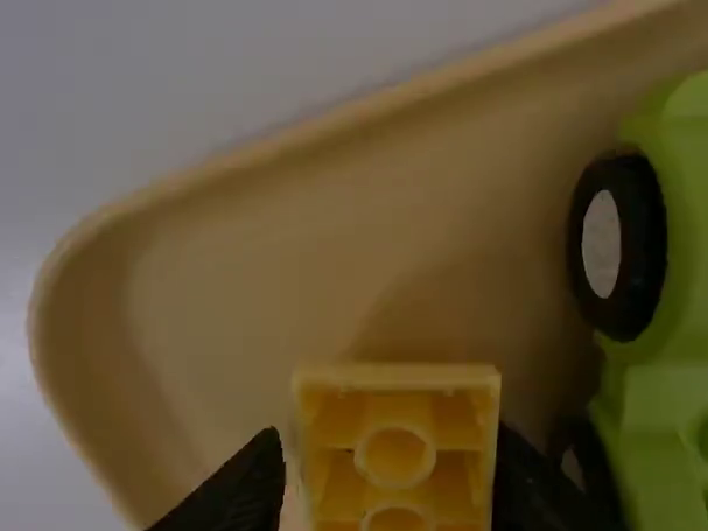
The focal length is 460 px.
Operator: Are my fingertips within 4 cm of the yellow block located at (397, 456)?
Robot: Yes.
